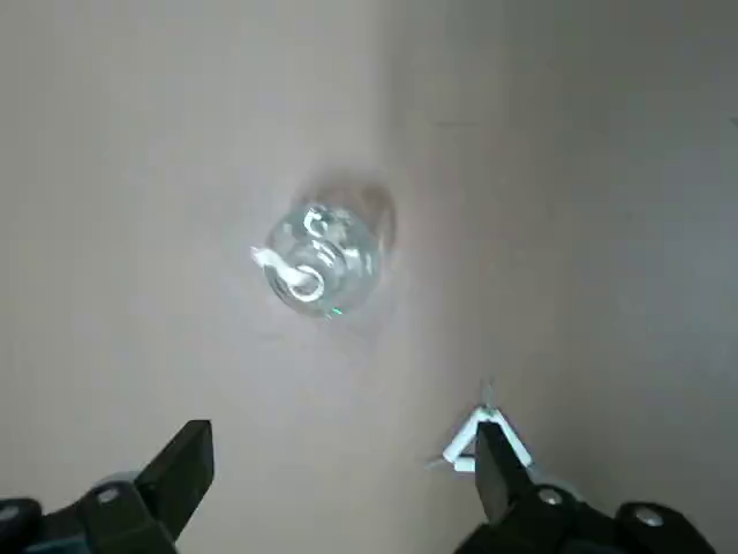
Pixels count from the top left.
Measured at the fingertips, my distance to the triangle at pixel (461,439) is 0.255 metres.
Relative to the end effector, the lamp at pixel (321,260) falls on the left.
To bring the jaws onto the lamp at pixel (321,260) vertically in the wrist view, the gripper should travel 0.049 metres up.
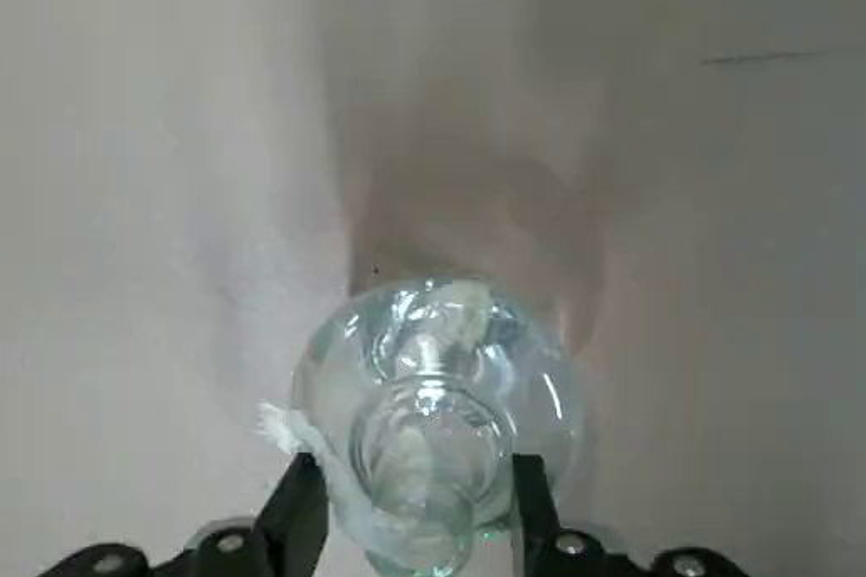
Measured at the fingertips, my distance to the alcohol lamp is 0.014 metres.
